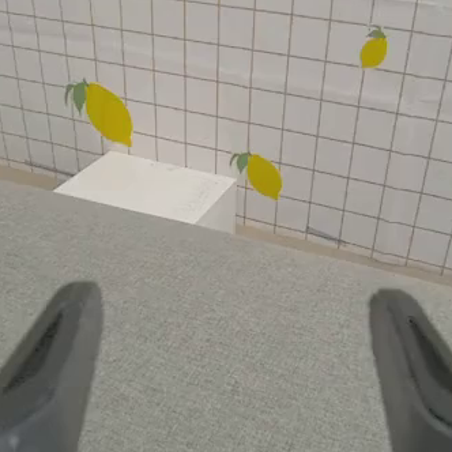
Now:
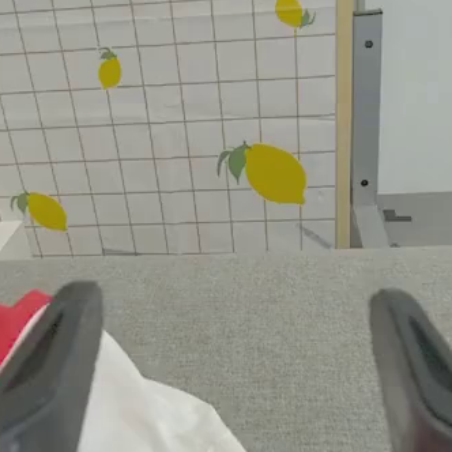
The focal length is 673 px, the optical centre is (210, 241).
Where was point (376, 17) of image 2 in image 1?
out of view
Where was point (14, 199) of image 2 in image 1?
[235, 156]
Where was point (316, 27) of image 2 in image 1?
out of view
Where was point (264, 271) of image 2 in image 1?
out of view
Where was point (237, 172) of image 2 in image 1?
out of view
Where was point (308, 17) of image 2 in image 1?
out of view
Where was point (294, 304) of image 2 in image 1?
out of view
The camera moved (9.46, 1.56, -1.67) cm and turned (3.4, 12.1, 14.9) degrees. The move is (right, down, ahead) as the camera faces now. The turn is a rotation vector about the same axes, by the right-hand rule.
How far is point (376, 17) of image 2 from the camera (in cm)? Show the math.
In image 1: out of view, so can't triangulate
Estimated depth ≈ 95.8 cm
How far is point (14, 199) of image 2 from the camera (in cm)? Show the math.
In image 1: (235, 156)
Lens distortion: small
Corrected for the turn = (235, 156) rotated by (-3.4, -12.1, -14.9) degrees = (76, 210)
Shift in x = 76 - 14 = 62 px
Pixels from centre = 76 - 210 = -134 px
Depth = (focal length · move right - pixels from centre · move ahead) / shift = (673 · 9.46 - (-134) · (-1.67)) / 62 = (6366.58 - 223.78) / 62 = 6142.8 / 62 = 99.1 cm
